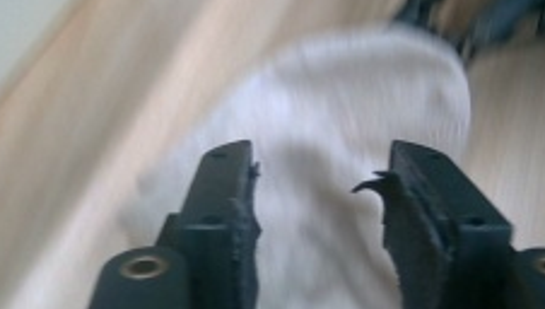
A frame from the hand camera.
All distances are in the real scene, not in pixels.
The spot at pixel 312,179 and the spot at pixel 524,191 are 102 mm apart.
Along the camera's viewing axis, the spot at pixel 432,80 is 161 mm out.
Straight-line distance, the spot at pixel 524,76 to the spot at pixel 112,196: 183 mm.
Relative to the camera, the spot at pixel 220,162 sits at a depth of 102 mm.
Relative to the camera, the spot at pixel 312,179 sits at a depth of 161 mm.
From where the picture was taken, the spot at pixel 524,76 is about 234 mm away.
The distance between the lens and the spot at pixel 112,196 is 178 mm.
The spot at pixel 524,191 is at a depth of 208 mm.
